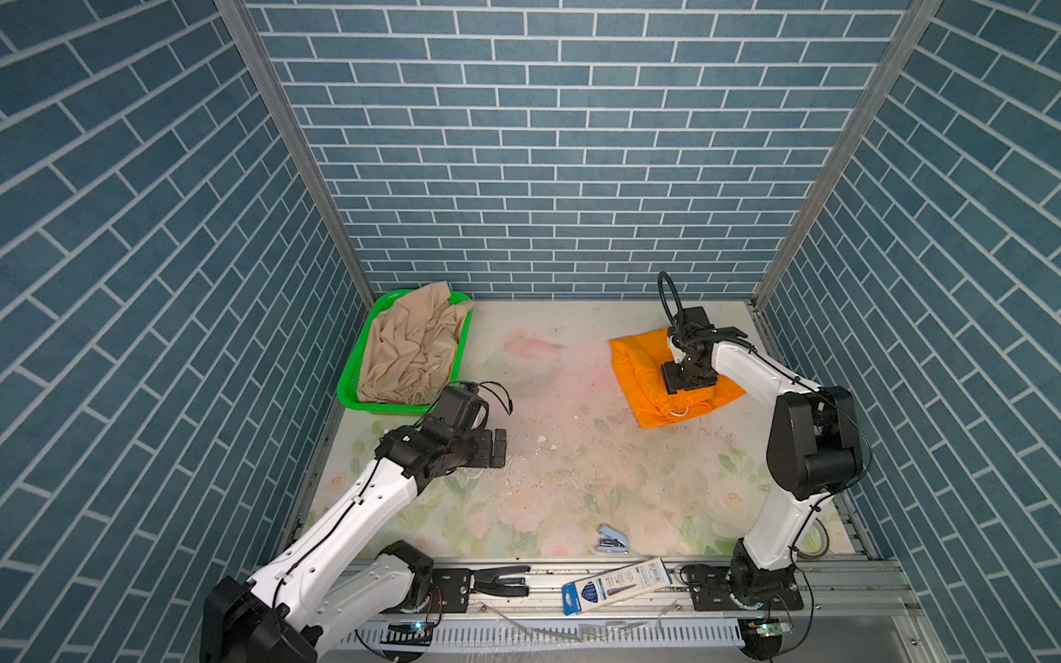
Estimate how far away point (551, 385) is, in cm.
106.2
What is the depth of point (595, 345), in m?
1.148
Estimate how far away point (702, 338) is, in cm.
69.8
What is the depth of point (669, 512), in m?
0.850
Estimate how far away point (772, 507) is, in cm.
59.1
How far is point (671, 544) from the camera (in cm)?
81.0
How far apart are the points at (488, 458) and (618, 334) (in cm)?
60.2
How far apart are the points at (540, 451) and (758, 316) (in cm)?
82.5
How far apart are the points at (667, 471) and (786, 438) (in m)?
0.429
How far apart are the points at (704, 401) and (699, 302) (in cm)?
41.6
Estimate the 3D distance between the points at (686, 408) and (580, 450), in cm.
27.5
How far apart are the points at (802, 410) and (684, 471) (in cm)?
45.0
